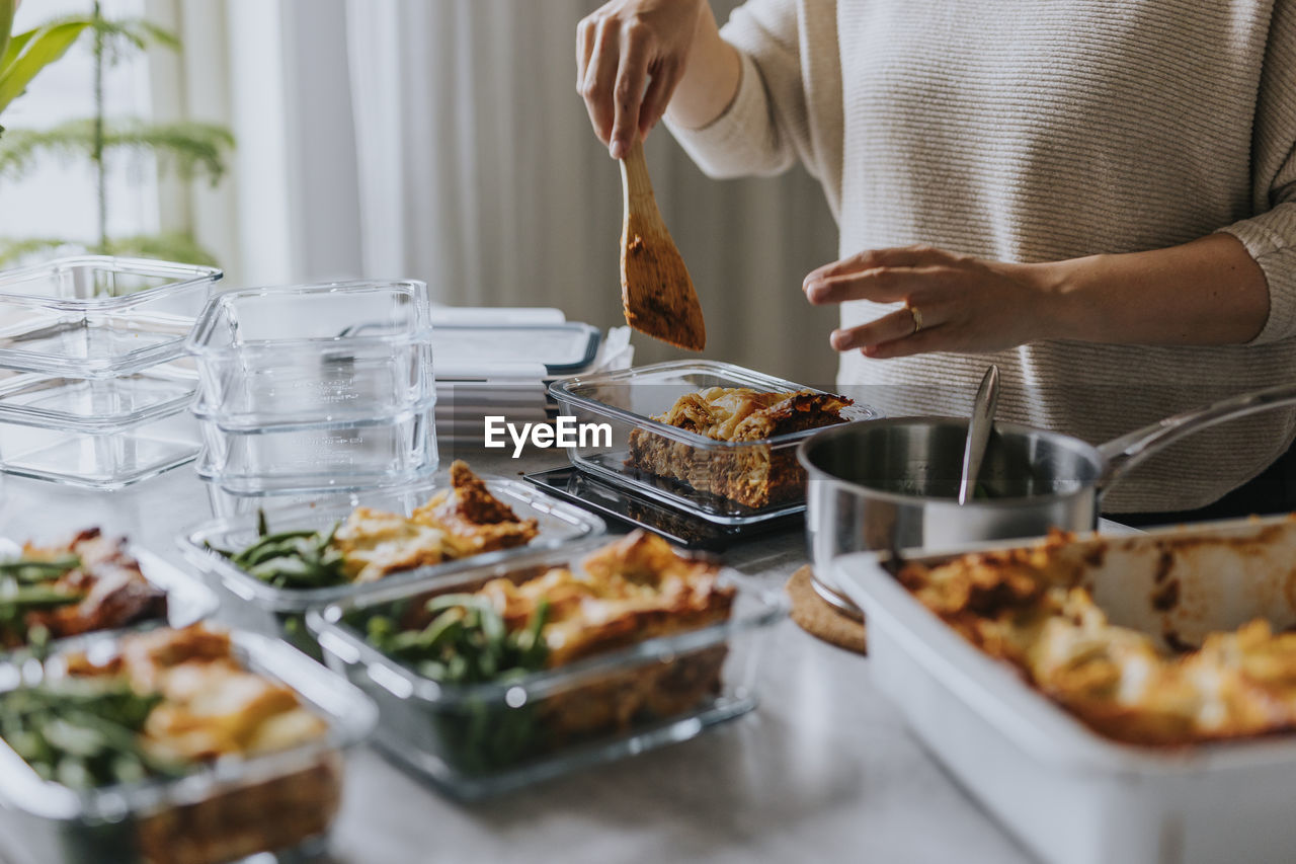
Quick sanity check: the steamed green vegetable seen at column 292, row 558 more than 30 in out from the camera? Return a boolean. true
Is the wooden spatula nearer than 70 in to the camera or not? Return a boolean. true
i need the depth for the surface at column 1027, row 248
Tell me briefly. From the lens, the surface at column 1027, row 248 is about 57.5 in away.
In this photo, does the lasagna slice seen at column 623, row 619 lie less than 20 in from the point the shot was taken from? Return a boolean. false
